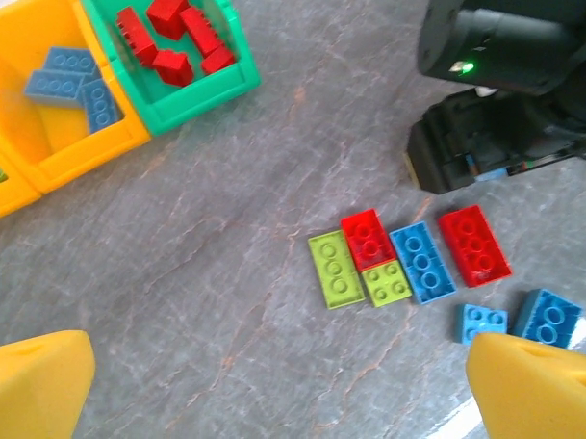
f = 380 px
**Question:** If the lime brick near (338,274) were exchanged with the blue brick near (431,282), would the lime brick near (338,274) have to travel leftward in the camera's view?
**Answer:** no

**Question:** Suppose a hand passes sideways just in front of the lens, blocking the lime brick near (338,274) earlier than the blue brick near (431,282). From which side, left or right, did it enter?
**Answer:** left

